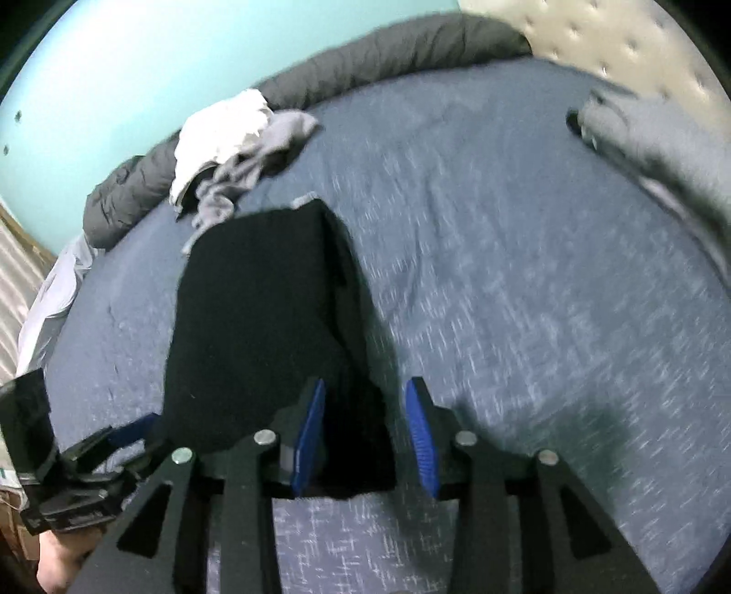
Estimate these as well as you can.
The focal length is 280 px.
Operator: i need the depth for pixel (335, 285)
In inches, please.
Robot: 9 in
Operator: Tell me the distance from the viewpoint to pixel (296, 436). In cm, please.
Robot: 8 cm
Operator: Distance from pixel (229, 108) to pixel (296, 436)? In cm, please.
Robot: 80 cm
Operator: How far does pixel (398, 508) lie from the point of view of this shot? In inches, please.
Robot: 5 in
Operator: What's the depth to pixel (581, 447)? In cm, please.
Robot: 11 cm
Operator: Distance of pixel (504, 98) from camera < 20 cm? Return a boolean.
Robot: False
